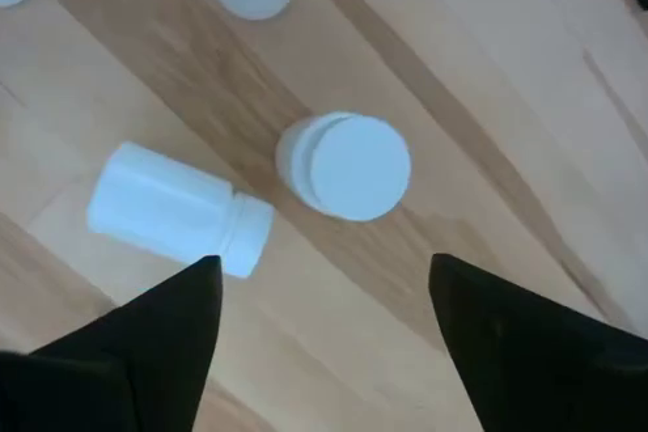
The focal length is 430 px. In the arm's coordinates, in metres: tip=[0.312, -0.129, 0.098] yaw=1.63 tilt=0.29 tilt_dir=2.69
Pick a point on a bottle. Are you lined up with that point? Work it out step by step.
Bottle: at (168, 208)
Where the gripper would land: (283, 218)
Error right in the picture ≈ -0.050 m
Error up in the picture ≈ 0.011 m
Picture right, in the arm's axes = (cos(yaw), sin(yaw)) = (cos(1.63), sin(1.63)) = (-0.059, 0.998)
Picture up, in the arm's axes = (-sin(yaw), cos(yaw)) = (-0.998, -0.059)
Move = error right · picture right + error up · picture up = -0.050 · (-0.059, 0.998) + 0.011 · (-0.998, -0.059) = (-0.008, -0.051) m
New position = tip + move = (0.312, -0.129) + (-0.008, -0.051) = (0.304, -0.180) m
Distance to move = √((-0.008)² + (-0.051)²) = 0.052 m
Lined up (within 0.02 m)? 0.052 ≥ 0.02, so no
